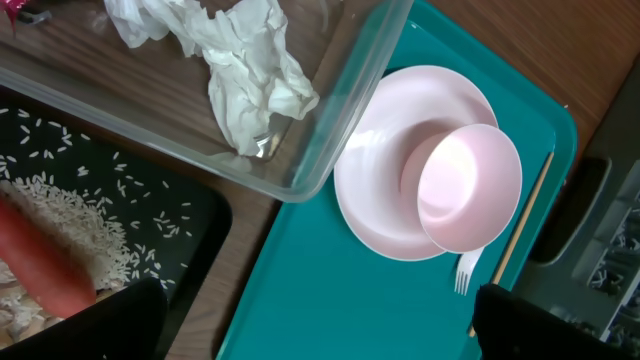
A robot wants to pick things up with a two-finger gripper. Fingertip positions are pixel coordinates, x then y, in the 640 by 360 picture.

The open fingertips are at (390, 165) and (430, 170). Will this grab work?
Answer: Yes

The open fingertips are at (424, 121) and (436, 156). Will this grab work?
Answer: Yes

